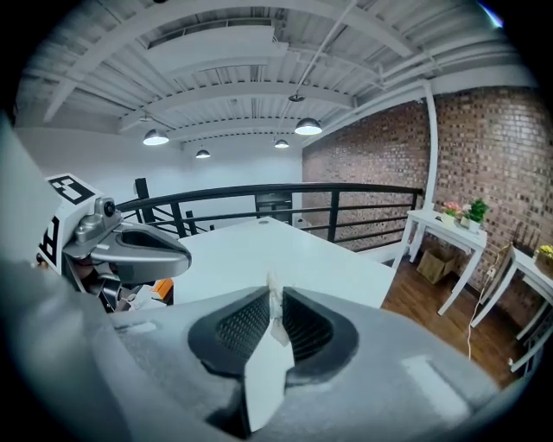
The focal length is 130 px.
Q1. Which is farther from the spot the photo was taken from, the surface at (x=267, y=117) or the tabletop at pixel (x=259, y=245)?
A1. The surface at (x=267, y=117).

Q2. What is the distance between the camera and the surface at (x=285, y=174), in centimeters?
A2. 596.5 cm.

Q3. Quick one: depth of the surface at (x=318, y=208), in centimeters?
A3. 118.0 cm.

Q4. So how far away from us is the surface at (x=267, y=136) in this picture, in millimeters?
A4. 5200 mm.

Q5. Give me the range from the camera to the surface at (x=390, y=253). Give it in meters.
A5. 1.352 m.

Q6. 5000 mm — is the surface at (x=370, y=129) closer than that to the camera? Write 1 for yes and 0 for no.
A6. 1

